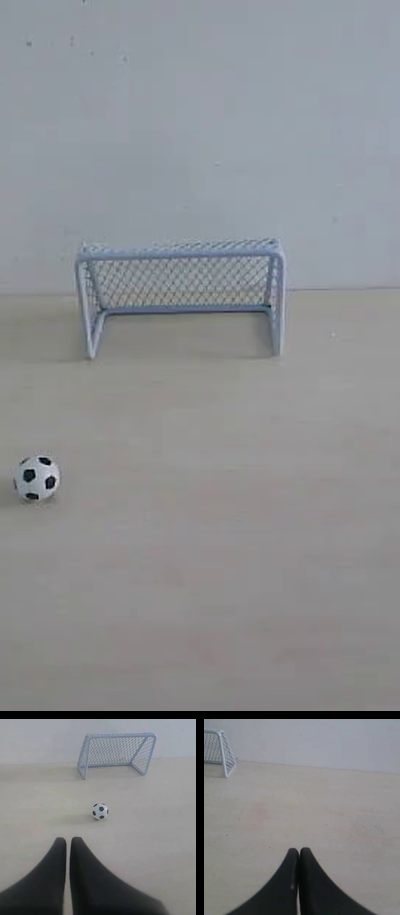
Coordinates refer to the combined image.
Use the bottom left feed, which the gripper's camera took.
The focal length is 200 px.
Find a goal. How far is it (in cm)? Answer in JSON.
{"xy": [117, 753], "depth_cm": 66.8}
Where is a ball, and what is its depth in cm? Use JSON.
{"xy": [100, 811], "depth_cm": 41.0}
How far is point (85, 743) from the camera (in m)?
0.562
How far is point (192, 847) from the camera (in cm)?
37.4
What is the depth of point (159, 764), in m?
0.700
